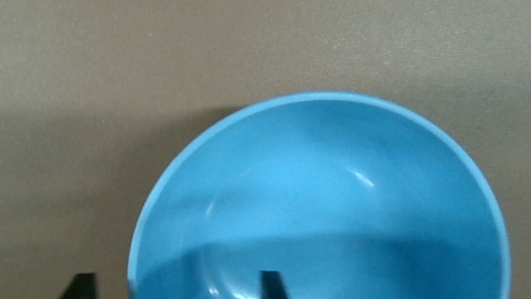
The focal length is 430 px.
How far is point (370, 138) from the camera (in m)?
0.175
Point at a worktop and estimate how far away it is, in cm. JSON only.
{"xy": [70, 25], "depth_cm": 19.3}
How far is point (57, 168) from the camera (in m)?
0.199
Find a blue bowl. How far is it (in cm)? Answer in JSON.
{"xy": [319, 241], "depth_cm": 19.8}
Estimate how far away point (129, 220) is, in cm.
20.2
